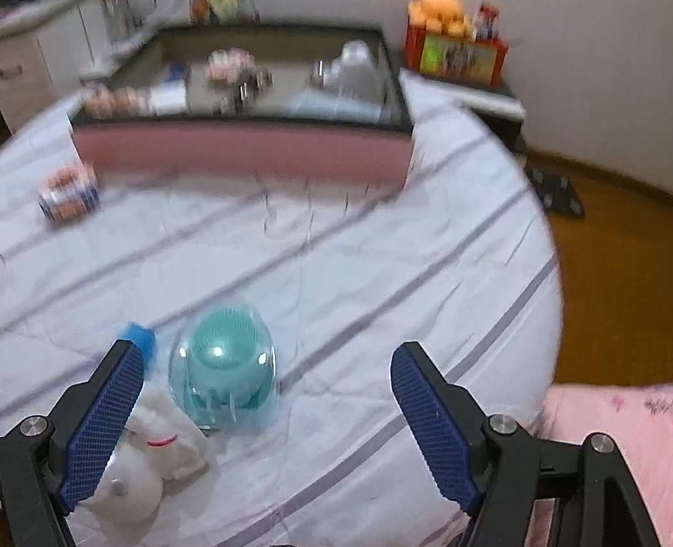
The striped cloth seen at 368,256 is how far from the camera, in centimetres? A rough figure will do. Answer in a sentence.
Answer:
The striped cloth seen at 368,256 has a depth from the camera of 26 centimetres.
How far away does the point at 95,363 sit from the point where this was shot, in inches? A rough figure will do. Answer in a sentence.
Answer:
The camera sees the point at 95,363 at a depth of 8 inches.
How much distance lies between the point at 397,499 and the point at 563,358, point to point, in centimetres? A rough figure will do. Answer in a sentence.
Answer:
Going straight from the point at 397,499 to the point at 563,358 covers 110 centimetres.
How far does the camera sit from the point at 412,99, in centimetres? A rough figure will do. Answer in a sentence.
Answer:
Looking through the camera, the point at 412,99 is about 40 centimetres away.
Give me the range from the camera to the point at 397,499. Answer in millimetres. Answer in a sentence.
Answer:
Looking through the camera, the point at 397,499 is about 170 millimetres away.
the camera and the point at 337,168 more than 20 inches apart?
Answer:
Nope
